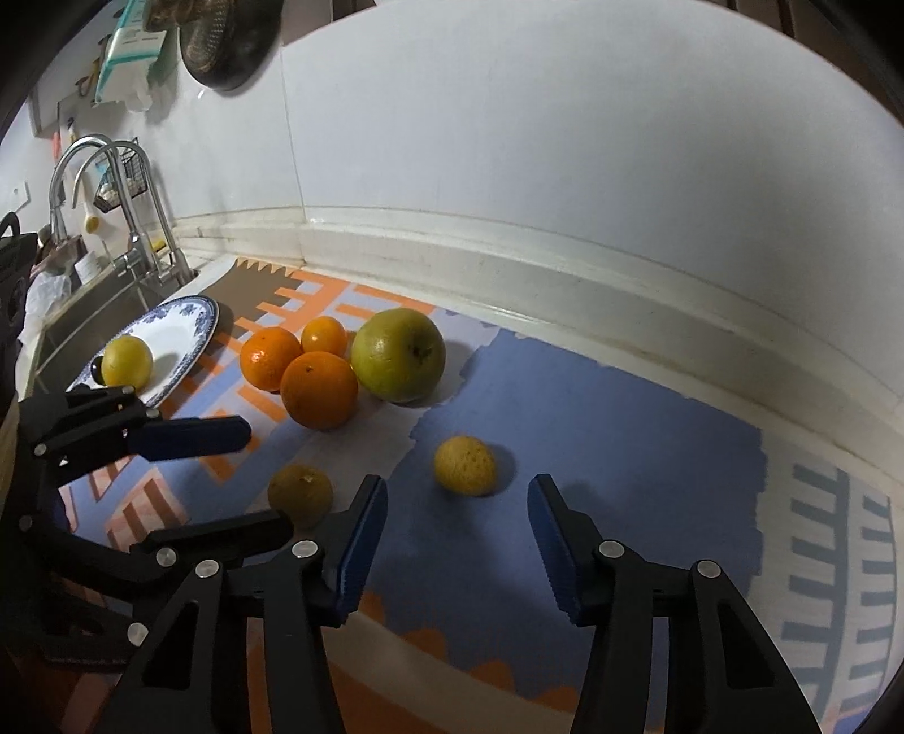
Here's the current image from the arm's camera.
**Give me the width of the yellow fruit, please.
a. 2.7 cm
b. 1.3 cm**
a

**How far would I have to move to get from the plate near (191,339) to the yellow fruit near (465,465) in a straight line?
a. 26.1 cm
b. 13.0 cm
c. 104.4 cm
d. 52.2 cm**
a

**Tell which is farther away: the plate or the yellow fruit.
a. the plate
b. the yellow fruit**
a

